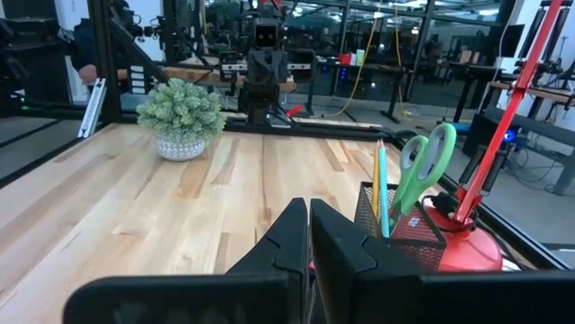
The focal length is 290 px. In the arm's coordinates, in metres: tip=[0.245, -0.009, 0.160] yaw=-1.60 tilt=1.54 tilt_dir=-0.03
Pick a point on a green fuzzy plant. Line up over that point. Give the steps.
Green fuzzy plant: pixel (181, 113)
Spot straight below the gripper: below the image
Offset right in the image: about -0.180 m
Offset up in the image: about 0.390 m
Image right, in the arm's axes = (cos(yaw), sin(yaw)) = (cos(-1.60), sin(-1.60)) = (-0.029, -1.000)
Image up, in the arm's axes = (-sin(yaw), cos(yaw)) = (1.000, -0.029)
Move = offset right * image right + offset up * image up = -0.180 * (-0.029, -1.000) + 0.390 * (1.000, -0.029) = (0.395, 0.169) m
New position = tip + move = (0.245, -0.009) + (0.395, 0.169) = (0.640, 0.160) m
Length of the move = sqrt(0.395^2 + 0.169^2) = 0.430 m
Lined up to begin with (within 0.02 m)? 0.430 >= 0.02, so no
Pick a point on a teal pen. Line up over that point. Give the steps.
Teal pen: pixel (384, 215)
Spot straight below the gripper: below the image
Offset right in the image: about 0.098 m
Offset up in the image: about 0.157 m
Image right, in the arm's axes = (cos(yaw), sin(yaw)) = (cos(-1.60), sin(-1.60)) = (-0.029, -1.000)
Image up, in the arm's axes = (-sin(yaw), cos(yaw)) = (1.000, -0.029)
Move = offset right * image right + offset up * image up = 0.098 * (-0.029, -1.000) + 0.157 * (1.000, -0.029) = (0.154, -0.103) m
New position = tip + move = (0.245, -0.009) + (0.154, -0.103) = (0.399, -0.112) m
Length of the move = sqrt(0.154^2 + (-0.103)^2) = 0.185 m
Lined up to begin with (within 0.02 m)? 0.185 >= 0.02, so no
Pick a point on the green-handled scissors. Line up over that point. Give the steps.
Green-handled scissors: pixel (422, 171)
Spot straight below the gripper: below the image
Offset right in the image: about 0.134 m
Offset up in the image: about 0.176 m
Image right, in the arm's axes = (cos(yaw), sin(yaw)) = (cos(-1.60), sin(-1.60)) = (-0.029, -1.000)
Image up, in the arm's axes = (-sin(yaw), cos(yaw)) = (1.000, -0.029)
Move = offset right * image right + offset up * image up = 0.134 * (-0.029, -1.000) + 0.176 * (1.000, -0.029) = (0.172, -0.139) m
New position = tip + move = (0.245, -0.009) + (0.172, -0.139) = (0.417, -0.148) m
Length of the move = sqrt(0.172^2 + (-0.139)^2) = 0.221 m
Lined up to begin with (within 0.02 m)? 0.221 >= 0.02, so no
